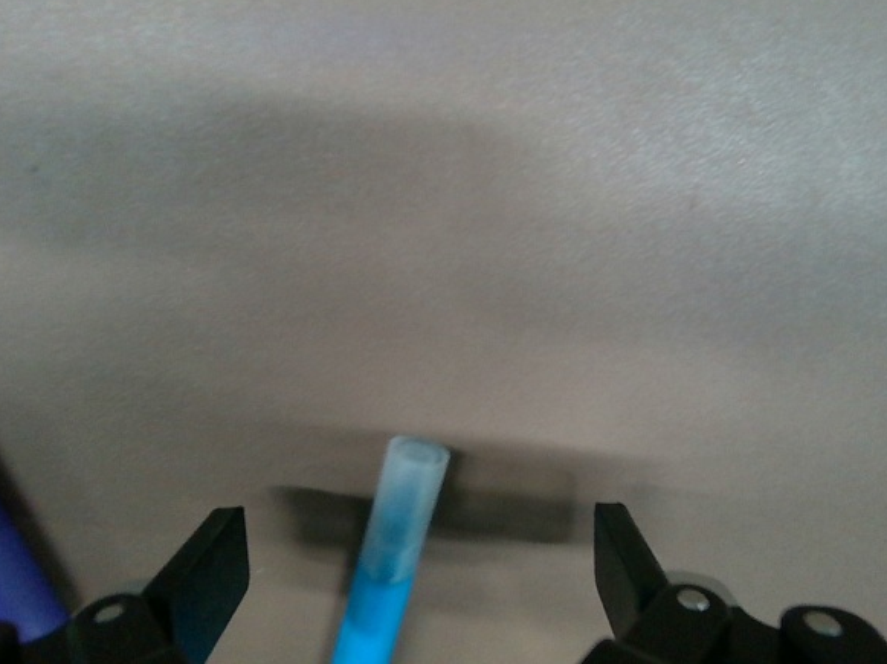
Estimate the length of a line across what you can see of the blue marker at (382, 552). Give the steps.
Physical span ≈ 1.5 cm
Endpoints: (362, 547), (418, 563)
Apparent span = √((418 - 362)² + (563 - 547)²) = 58 px
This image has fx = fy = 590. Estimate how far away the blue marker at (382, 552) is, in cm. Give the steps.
Distance = focal length × physical span / apparent span = 590 × 1.5 / 58 = 15.3 cm
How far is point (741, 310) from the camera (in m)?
0.14
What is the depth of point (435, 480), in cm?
15.3
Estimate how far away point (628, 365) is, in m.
0.15
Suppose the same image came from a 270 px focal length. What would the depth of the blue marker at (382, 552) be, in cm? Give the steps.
Distance = focal length × physical span / apparent span = 270 × 1.5 / 58 = 7.0 cm
